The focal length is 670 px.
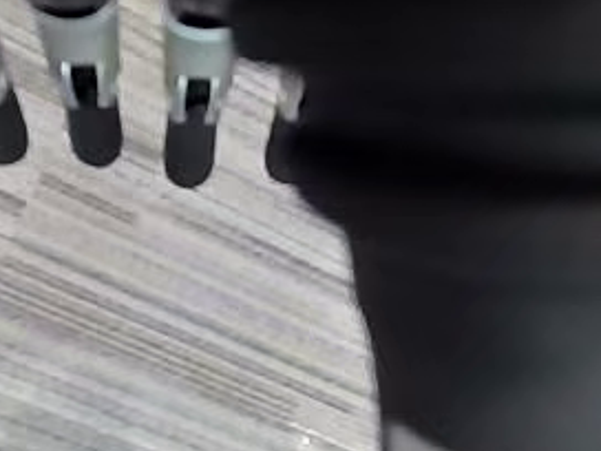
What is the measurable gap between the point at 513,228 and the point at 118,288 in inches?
23.09

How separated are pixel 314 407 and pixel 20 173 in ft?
1.24

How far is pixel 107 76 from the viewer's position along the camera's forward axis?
0.19 m

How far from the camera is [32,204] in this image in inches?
23.46

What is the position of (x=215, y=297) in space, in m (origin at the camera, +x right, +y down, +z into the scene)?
(-0.087, 0.073, 0.667)

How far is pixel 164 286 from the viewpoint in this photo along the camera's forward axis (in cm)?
64.2

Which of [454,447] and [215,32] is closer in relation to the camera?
[454,447]

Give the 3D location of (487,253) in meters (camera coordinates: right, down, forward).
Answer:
(0.018, 0.003, 0.070)

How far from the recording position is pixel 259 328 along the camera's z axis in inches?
26.87

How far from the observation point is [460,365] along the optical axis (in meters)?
0.08

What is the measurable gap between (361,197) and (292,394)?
2.081 feet

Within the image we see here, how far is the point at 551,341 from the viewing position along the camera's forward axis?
0.244 ft

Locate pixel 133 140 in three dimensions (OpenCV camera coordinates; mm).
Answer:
(-169, -86, 664)

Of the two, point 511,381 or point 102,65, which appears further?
point 102,65

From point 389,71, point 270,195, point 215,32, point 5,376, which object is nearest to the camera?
point 389,71

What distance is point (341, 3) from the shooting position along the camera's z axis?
0.07 meters

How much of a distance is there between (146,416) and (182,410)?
36mm

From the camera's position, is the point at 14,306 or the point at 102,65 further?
the point at 14,306

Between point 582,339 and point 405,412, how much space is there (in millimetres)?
26

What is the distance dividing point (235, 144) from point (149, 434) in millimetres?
314

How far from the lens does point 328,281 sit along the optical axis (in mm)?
736

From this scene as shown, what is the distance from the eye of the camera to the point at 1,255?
57.1 centimetres

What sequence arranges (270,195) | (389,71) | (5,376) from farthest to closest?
(270,195)
(5,376)
(389,71)
